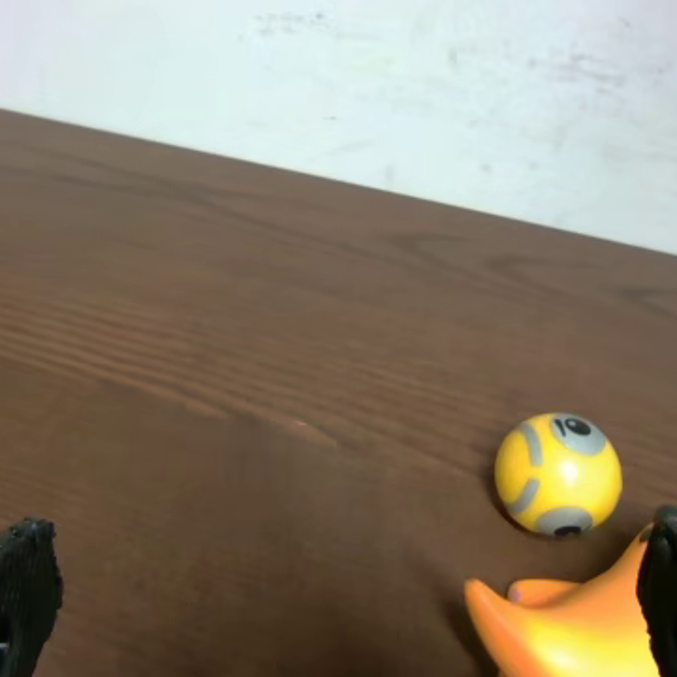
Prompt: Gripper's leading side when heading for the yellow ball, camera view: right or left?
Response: right

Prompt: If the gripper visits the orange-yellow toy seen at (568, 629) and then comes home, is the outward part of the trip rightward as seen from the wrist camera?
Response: yes

